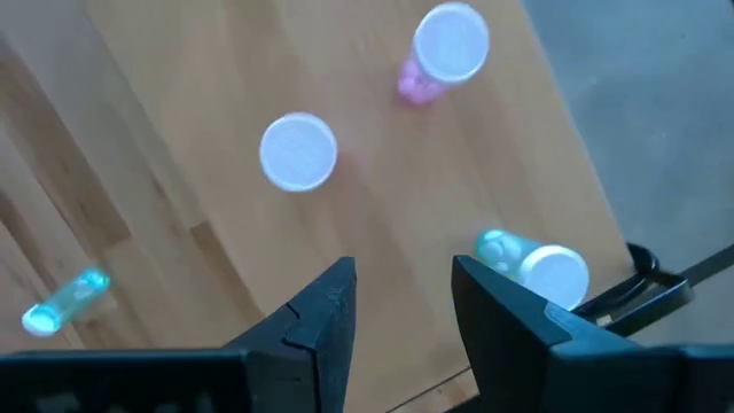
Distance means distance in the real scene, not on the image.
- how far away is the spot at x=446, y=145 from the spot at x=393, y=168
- Roughly 3.0 centimetres.
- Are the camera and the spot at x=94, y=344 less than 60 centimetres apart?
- Yes.
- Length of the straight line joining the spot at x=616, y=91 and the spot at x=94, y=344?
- Roughly 141.6 centimetres.
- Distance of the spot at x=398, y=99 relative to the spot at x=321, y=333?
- Roughly 15.1 centimetres.
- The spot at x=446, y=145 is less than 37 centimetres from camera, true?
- Yes.
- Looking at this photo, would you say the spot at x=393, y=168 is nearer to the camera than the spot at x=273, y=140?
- No.
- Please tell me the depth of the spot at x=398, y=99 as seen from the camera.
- Roughly 19.1 centimetres.
